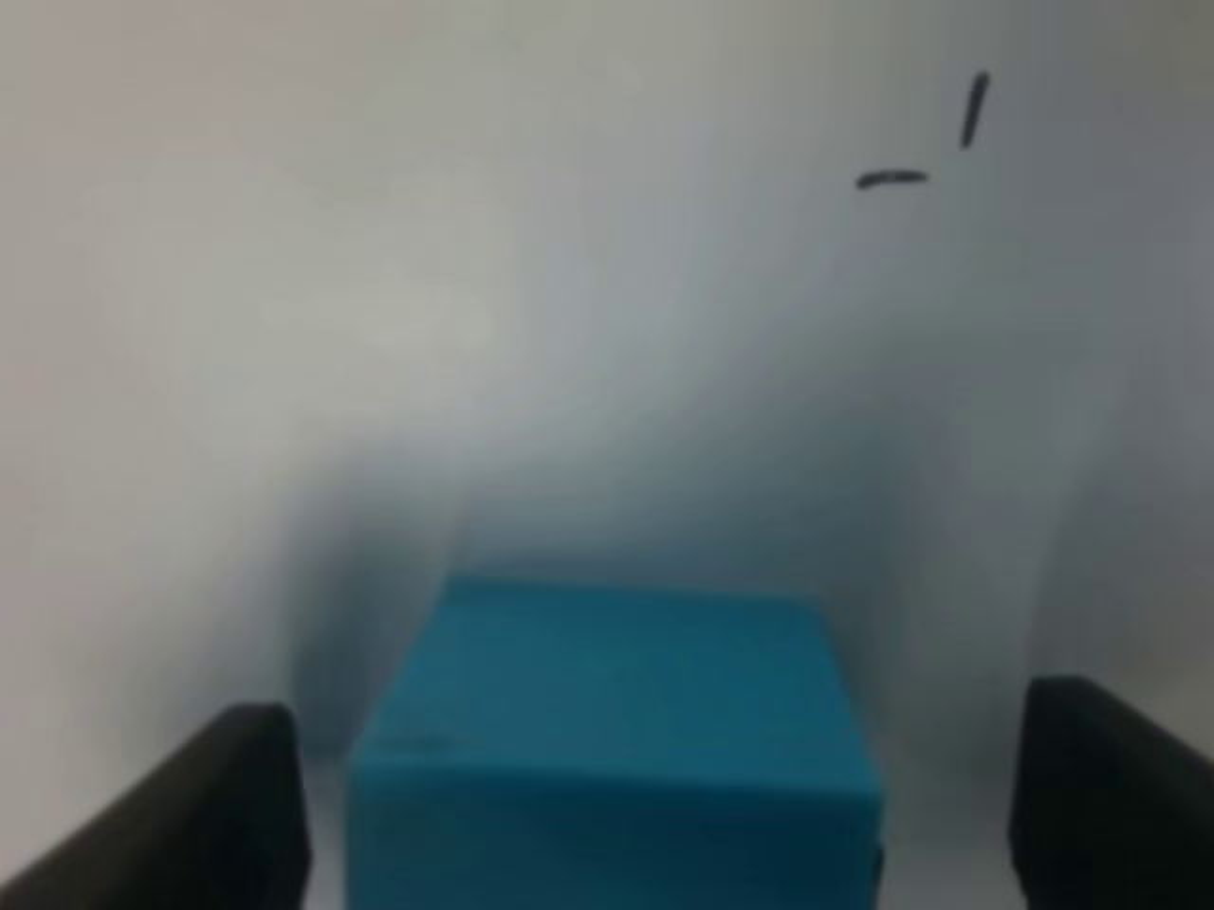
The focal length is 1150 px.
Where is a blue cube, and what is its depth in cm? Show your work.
Location: (575, 747)
Endpoints: (359, 745), (862, 745)
Size in pixels = 862 - 359 = 503 px
Physical size: about 4.0 cm
Distance = focal length * physical size / size in pixels = 1150 * 4.0 / 503 = 9.1 cm
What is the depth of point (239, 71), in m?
0.12
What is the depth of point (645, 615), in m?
0.12
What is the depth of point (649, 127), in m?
0.12
